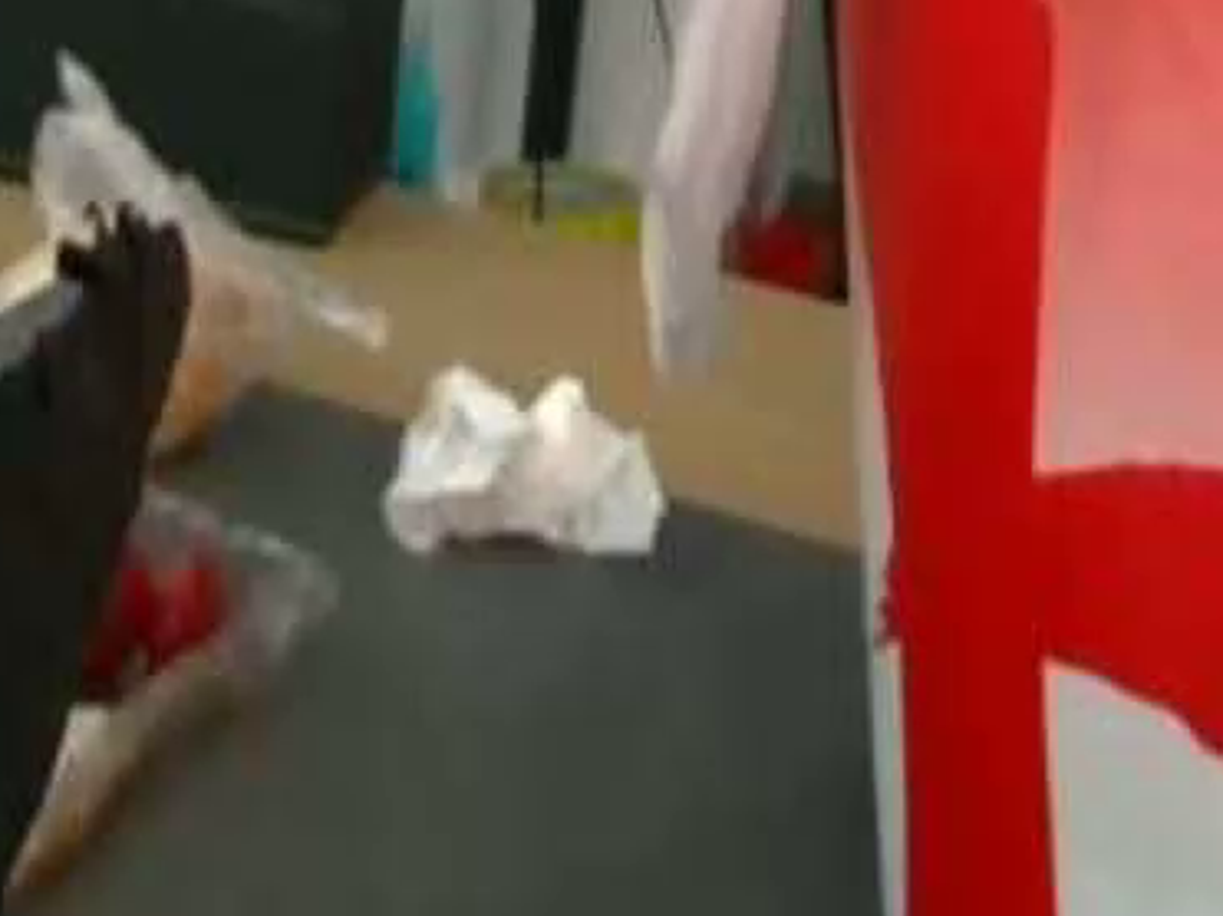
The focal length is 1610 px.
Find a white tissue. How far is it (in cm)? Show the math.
Location: (555, 472)
Opposite edges: (401, 459), (651, 463)
Apparent span = sqrt((651 - 401)^2 + (463 - 459)^2) = 250 px
Actual span: about 8.9 cm
Distance from the camera = focal length * actual span / apparent span = 1610 * 8.9 / 250 = 57.3 cm
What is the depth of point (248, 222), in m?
0.772
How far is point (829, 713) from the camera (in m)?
0.502
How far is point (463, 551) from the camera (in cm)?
54.0
